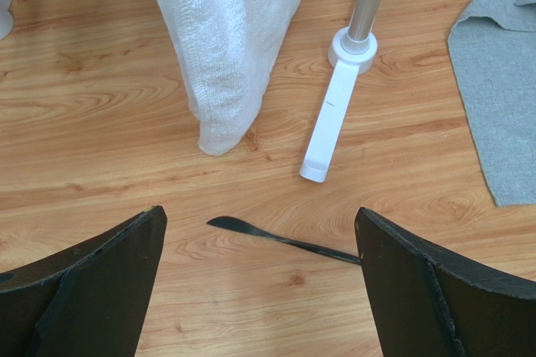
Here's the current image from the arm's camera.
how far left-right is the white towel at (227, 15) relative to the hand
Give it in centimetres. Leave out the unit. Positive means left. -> 2.3
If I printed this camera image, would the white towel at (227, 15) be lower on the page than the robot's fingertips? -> no
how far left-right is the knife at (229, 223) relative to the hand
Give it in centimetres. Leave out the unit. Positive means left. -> 3.6
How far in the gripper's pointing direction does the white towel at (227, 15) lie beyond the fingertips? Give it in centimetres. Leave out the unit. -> 14.6
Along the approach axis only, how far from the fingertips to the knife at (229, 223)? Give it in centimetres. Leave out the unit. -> 12.1
